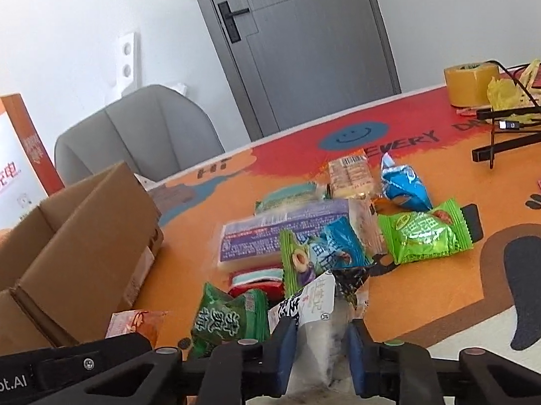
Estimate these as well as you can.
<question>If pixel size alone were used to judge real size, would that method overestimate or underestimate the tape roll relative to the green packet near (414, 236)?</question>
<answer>Underestimate</answer>
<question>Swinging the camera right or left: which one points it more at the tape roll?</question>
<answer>Right</answer>
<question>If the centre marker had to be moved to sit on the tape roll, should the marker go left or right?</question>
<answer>Right</answer>
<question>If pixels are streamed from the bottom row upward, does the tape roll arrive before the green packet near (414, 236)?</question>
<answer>No</answer>
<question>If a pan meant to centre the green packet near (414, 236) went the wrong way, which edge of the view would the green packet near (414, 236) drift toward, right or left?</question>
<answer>Right</answer>
